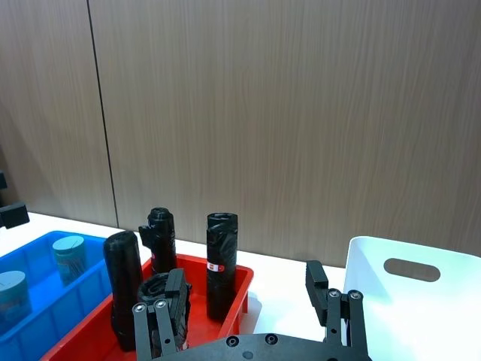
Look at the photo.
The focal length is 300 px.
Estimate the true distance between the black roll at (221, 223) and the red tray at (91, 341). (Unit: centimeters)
around 21.8 centimetres

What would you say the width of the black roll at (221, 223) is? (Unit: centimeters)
around 4.0 centimetres

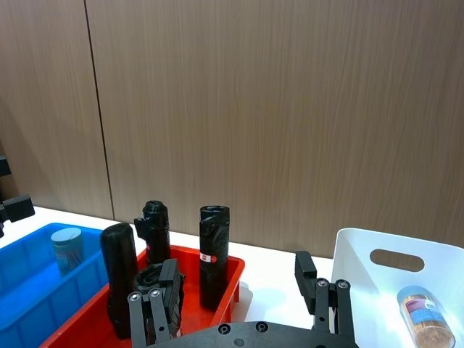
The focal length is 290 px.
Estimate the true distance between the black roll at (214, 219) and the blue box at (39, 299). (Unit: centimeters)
around 25.7 centimetres

